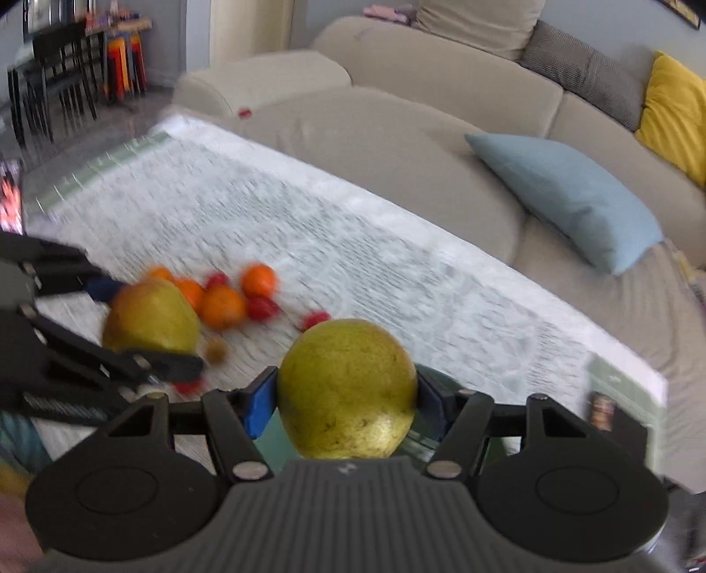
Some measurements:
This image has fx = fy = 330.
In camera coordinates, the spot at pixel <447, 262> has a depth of 46.5 cm.
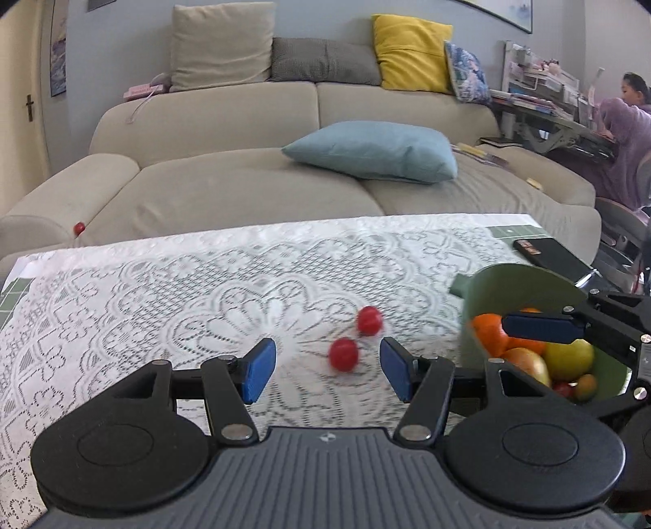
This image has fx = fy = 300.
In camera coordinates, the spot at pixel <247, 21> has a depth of 90.8 cm.
